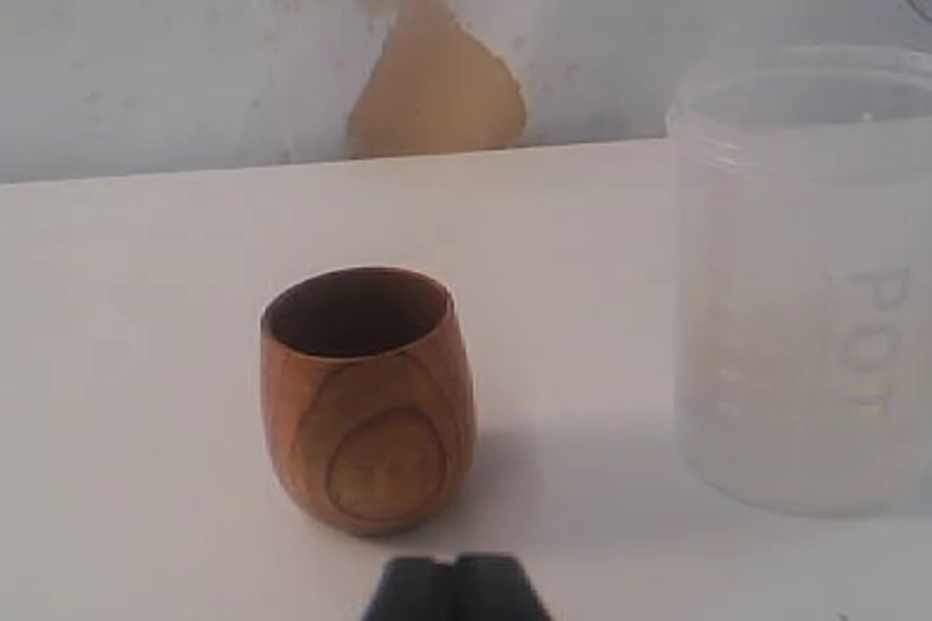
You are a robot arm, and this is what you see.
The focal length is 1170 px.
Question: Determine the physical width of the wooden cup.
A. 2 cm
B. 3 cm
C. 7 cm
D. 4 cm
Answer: C

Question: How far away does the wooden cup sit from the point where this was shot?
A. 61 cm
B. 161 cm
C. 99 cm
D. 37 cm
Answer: D

